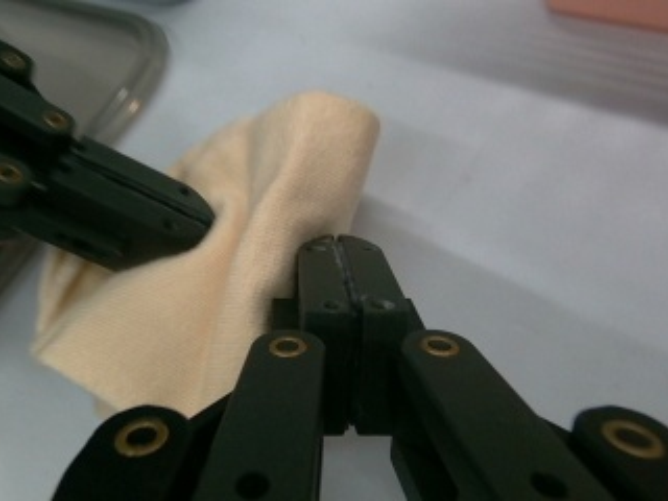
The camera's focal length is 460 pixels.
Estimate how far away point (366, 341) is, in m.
0.07
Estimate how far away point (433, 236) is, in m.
0.12
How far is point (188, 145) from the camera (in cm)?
16.7
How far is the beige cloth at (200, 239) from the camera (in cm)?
9.4
